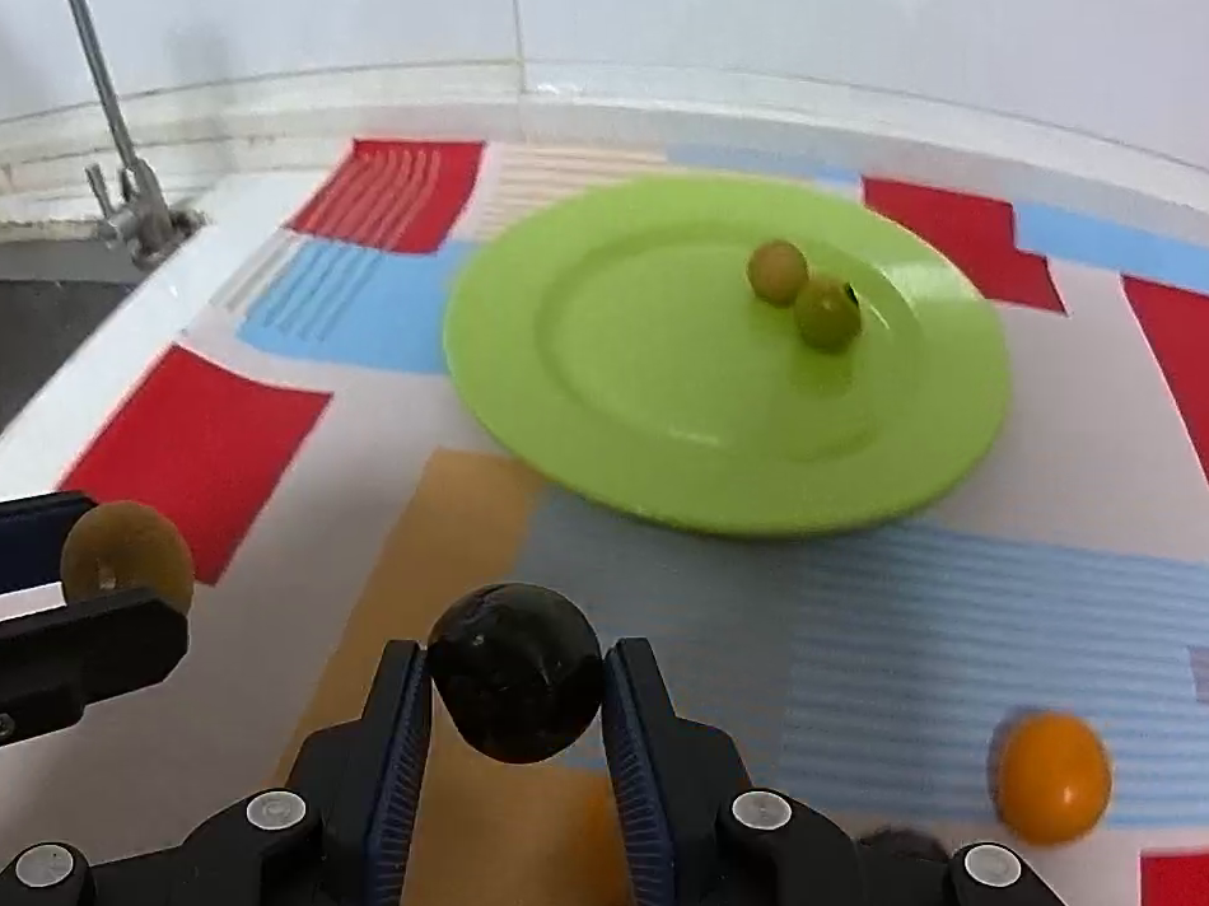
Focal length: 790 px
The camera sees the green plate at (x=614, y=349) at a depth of 297 millimetres.
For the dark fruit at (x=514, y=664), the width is 25 millimetres.
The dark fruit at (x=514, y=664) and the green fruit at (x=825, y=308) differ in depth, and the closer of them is the dark fruit.
